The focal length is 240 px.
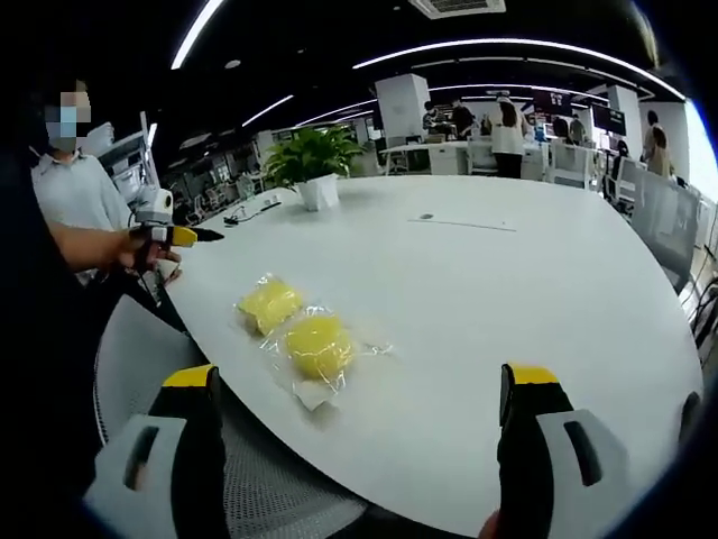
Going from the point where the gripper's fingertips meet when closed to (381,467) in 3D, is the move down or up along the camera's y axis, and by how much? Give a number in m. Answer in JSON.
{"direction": "down", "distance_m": 0.128}

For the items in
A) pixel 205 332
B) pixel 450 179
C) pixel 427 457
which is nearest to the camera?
pixel 427 457

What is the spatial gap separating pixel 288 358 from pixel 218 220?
1407 millimetres

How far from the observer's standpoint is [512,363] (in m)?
0.21

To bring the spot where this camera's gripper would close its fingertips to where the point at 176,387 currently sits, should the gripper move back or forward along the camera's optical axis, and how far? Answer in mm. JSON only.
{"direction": "back", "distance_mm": 61}

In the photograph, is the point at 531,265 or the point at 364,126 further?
the point at 364,126

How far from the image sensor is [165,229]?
28.2 centimetres

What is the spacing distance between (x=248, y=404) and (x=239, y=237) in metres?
0.76

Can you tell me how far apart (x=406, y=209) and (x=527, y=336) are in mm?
551

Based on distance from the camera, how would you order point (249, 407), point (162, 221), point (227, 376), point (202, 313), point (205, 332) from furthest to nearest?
point (202, 313), point (205, 332), point (162, 221), point (227, 376), point (249, 407)

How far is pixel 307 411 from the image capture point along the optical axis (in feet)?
0.73

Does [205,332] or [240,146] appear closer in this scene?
[205,332]

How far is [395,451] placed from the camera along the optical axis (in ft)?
0.55

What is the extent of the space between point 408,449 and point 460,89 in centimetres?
771.6

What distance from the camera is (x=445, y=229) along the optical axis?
0.54 m

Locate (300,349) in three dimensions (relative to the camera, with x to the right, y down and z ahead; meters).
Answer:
(-0.071, 0.100, 0.261)

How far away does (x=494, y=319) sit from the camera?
278 mm

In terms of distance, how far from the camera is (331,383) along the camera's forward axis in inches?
9.78

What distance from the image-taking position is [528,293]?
29.8 centimetres

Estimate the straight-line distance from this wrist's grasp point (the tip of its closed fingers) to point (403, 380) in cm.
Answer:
13.7

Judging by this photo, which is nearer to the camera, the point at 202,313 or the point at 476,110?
the point at 202,313

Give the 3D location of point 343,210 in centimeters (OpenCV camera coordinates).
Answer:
(-5.9, -19.5, 82.9)

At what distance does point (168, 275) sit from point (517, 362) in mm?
995

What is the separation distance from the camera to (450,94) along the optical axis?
5.22 metres

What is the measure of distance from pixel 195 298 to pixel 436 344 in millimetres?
562

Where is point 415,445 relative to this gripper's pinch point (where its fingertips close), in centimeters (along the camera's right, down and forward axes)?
(4.0, 11.2, 4.1)

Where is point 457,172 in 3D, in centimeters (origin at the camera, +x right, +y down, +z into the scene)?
(128.6, -123.4, 279.5)
